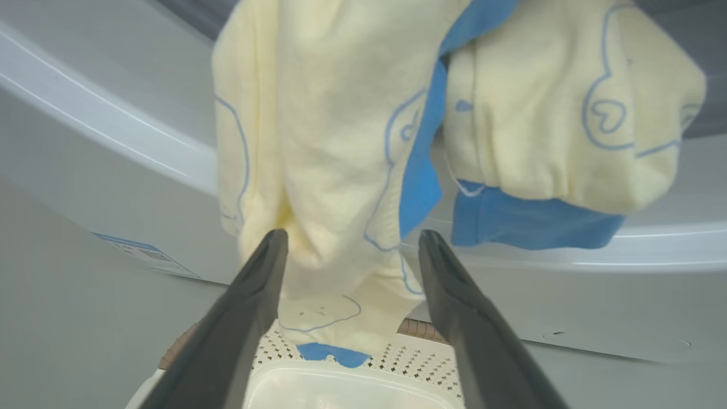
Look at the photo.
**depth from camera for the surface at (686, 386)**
37.1 centimetres

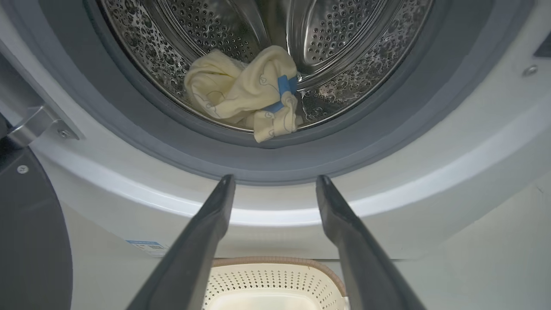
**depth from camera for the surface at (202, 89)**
25.3 centimetres

